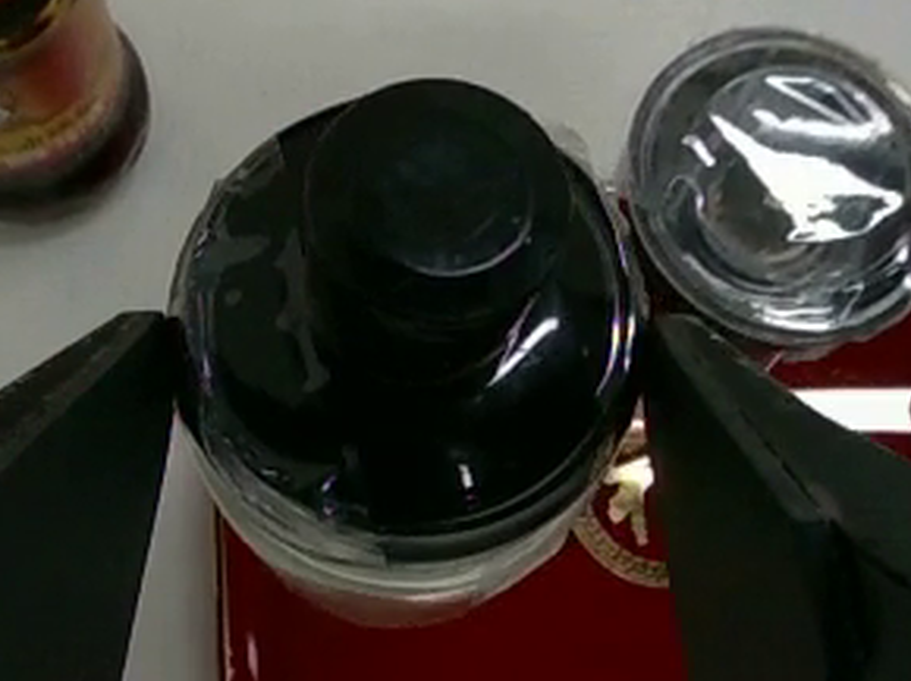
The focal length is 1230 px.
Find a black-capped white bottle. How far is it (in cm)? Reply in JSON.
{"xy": [403, 302], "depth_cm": 11.0}
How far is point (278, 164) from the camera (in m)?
0.14
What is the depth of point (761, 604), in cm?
9.7
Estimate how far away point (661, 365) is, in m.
0.14
